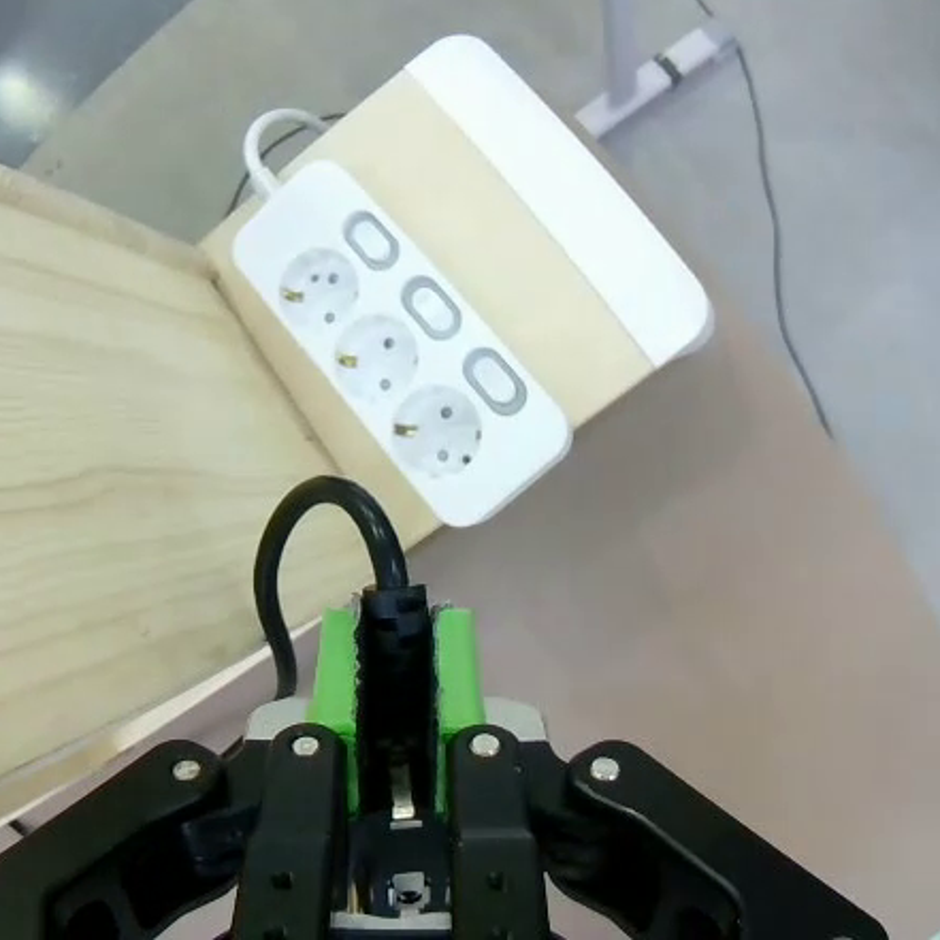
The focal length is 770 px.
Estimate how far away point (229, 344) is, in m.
0.360
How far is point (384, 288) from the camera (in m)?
0.332
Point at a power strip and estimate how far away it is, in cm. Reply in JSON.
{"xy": [408, 344], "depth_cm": 32.8}
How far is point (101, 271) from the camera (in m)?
0.286
